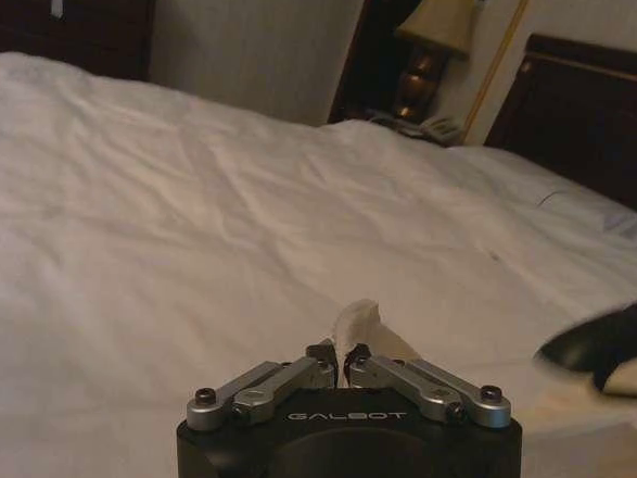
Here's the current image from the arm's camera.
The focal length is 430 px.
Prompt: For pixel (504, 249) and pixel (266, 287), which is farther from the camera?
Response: Pixel (504, 249) is more distant.

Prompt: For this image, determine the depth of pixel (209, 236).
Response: 63.2 centimetres.

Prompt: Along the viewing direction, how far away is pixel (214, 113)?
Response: The camera is 132.3 centimetres from pixel (214, 113).

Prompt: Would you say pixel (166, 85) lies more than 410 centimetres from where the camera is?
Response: No

